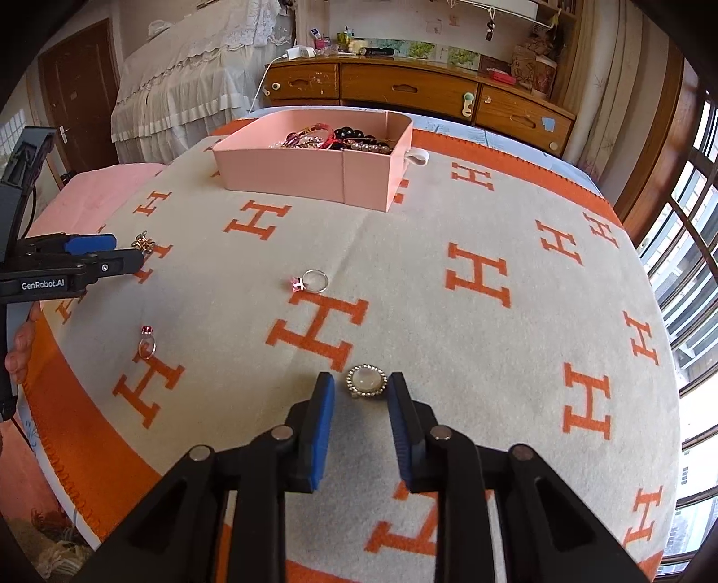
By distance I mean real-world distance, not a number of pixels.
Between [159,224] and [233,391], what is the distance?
20.2 centimetres

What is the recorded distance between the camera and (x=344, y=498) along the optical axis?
9.9cm

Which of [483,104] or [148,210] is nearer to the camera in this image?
[148,210]

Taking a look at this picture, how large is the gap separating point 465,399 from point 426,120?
434 millimetres

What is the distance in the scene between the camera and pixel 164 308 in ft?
0.504

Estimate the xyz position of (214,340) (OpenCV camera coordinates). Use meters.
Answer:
(-0.084, 0.018, 0.142)

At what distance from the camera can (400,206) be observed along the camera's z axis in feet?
0.690

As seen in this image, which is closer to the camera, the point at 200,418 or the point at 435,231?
the point at 200,418

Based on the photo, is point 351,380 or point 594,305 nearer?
point 351,380

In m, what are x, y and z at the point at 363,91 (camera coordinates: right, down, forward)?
(0.012, -0.788, 0.763)

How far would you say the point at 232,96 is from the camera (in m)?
0.805

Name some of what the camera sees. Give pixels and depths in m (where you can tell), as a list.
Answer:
- pink stone (311, 281): 0.165 m
- smaller red-stone ring (147, 343)
- round white-stone ring (367, 380)

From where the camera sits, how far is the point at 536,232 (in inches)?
7.97

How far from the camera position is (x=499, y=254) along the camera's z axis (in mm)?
183

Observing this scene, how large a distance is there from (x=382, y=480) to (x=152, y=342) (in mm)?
157

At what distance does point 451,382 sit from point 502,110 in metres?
0.946

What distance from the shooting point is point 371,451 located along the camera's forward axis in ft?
0.366

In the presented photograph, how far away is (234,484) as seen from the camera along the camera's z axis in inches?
2.51
